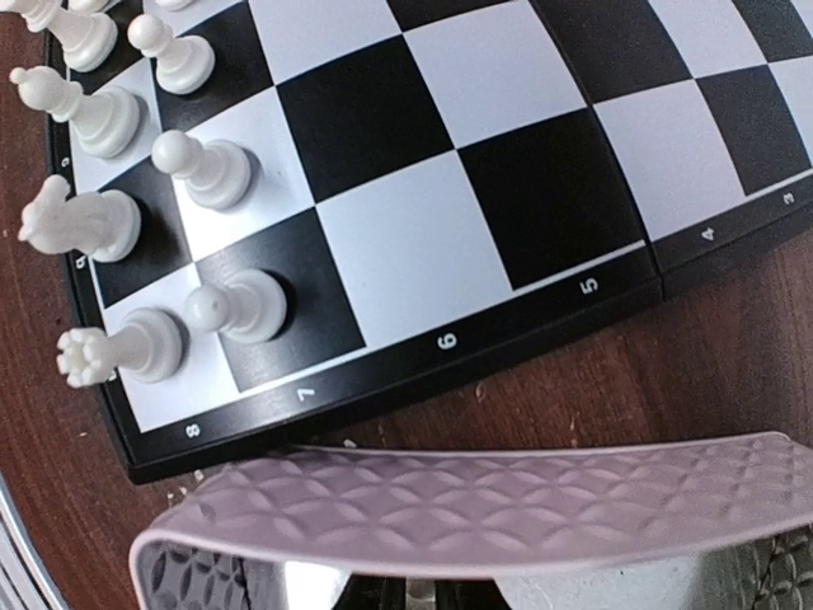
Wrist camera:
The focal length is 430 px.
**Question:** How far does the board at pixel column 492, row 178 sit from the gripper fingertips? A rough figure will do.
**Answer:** About 8 cm from the board at pixel column 492, row 178.

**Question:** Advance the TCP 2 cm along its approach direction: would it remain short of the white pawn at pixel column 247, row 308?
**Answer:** no

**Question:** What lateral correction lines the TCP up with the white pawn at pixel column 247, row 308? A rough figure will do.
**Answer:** It comes to 3 cm to the left.

